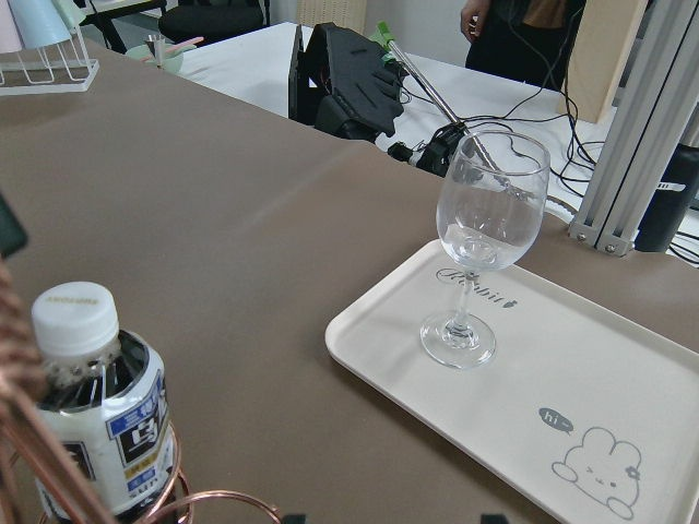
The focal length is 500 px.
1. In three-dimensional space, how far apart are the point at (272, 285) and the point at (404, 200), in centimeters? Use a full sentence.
In the real scene, the point at (272, 285) and the point at (404, 200) are separated by 22.3 centimeters, point to point.
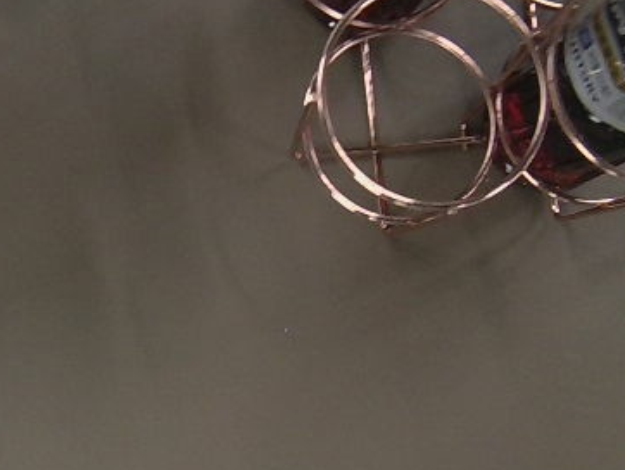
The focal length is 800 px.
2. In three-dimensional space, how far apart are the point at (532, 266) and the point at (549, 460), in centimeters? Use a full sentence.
In the real scene, the point at (532, 266) and the point at (549, 460) are separated by 10.4 centimeters, point to point.
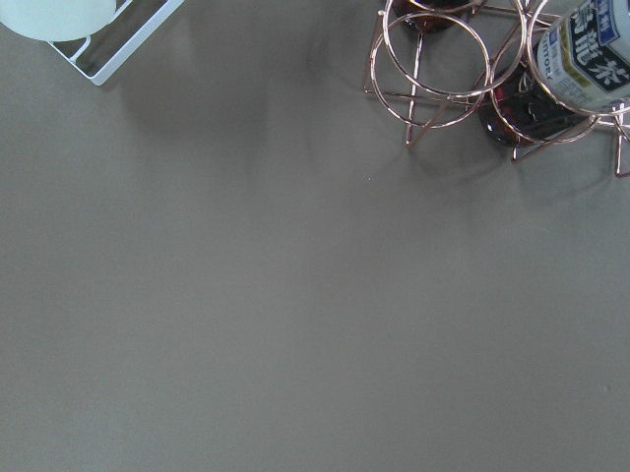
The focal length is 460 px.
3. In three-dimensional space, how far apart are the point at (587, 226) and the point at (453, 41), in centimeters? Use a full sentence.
In the real scene, the point at (587, 226) and the point at (453, 41) are separated by 19.2 centimeters, point to point.
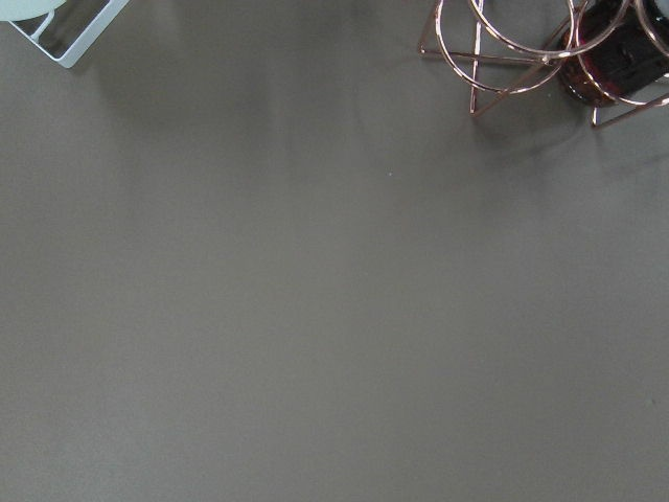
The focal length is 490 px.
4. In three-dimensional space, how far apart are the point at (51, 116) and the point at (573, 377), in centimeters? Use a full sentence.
In the real scene, the point at (51, 116) and the point at (573, 377) are separated by 41.9 centimeters, point to point.
